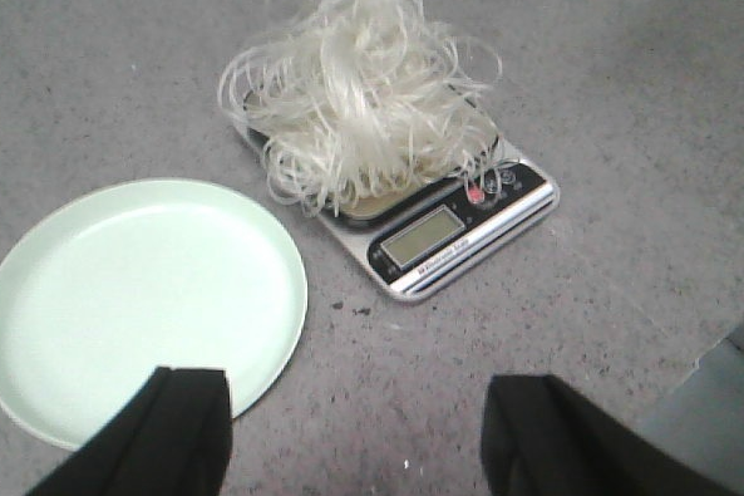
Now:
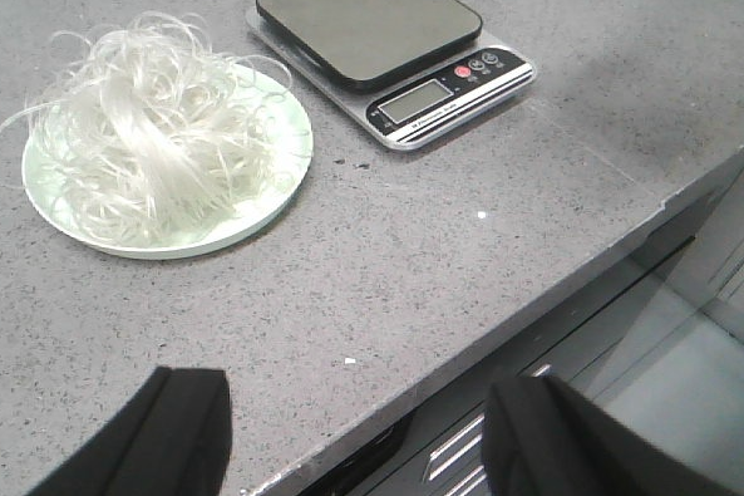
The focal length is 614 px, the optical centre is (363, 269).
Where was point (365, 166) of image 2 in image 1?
[366, 311]
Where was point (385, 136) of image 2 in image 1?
[388, 285]
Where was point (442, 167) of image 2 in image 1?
[451, 313]
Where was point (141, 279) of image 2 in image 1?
hidden
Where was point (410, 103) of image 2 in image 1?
[417, 240]
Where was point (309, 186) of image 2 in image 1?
[304, 340]
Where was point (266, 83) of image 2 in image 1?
[258, 212]
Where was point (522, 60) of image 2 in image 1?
[542, 179]
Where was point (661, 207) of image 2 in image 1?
[695, 367]
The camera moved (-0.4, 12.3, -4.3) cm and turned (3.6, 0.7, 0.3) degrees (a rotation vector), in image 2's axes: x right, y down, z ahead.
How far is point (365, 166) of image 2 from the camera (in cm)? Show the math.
Match in image 1: (366, 311)
Lens distortion: small
With the camera's turn undone = (366, 311) rotated by (-3.6, -0.7, -0.3) degrees = (359, 350)
Shift in y = 350 - 166 = 184 px
Pixels from centre = 350 - 269 = 81 px
Depth = (focal length · move down - pixels from centre · move ahead) / shift = (614 · 12.3 - 81 · (-4.3)) / 184 = (7552.2 - (-348.3)) / 184 = 7900.5 / 184 = 42.9 cm
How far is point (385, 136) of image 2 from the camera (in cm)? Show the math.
Match in image 1: (388, 285)
Lens distortion: small
With the camera's turn undone = (388, 285) rotated by (-3.6, -0.7, -0.3) degrees = (381, 324)
Shift in y = 324 - 136 = 188 px
Pixels from centre = 324 - 269 = 55 px
Depth = (focal length · move down - pixels from centre · move ahead) / shift = (614 · 12.3 - 55 · (-4.3)) / 188 = (7552.2 - (-236.5)) / 188 = 7788.7 / 188 = 41.4 cm
